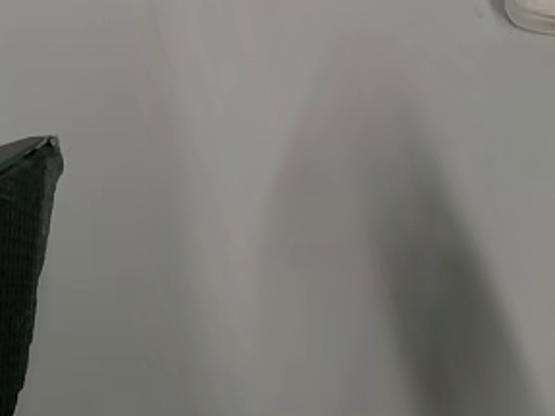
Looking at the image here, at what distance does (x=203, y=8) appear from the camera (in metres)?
0.18

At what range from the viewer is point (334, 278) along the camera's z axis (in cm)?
14.7

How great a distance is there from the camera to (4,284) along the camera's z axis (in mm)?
81

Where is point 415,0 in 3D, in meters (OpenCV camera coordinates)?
(0.033, -0.050, 0.179)

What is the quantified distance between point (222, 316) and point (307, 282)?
1.7 centimetres

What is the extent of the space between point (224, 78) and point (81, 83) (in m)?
0.03

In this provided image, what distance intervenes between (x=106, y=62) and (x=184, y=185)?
0.138 ft

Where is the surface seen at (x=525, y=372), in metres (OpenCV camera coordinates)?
(0.042, 0.028, 0.135)

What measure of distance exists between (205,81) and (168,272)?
0.157ft

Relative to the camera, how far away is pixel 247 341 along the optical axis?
0.466ft

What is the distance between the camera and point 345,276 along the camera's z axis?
0.15 m

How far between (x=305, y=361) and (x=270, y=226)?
28 mm

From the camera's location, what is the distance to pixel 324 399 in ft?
0.45

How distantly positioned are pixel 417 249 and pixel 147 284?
0.05 meters

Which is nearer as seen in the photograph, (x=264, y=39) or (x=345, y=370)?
(x=345, y=370)

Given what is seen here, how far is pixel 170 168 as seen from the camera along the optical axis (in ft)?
0.53

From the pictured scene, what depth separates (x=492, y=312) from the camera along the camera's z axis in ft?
0.46

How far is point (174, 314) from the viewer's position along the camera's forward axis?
0.15 meters

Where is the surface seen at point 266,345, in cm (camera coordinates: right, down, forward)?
(-0.2, 2.5, 14.2)
